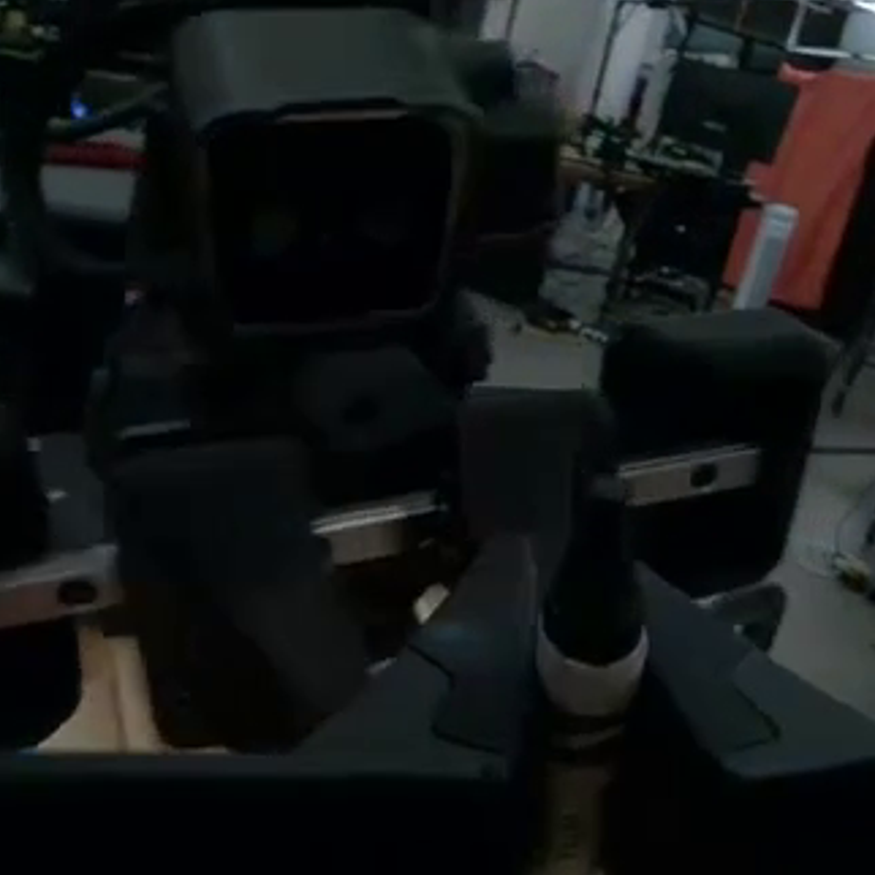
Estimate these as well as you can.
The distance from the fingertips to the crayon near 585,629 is 1.4in.
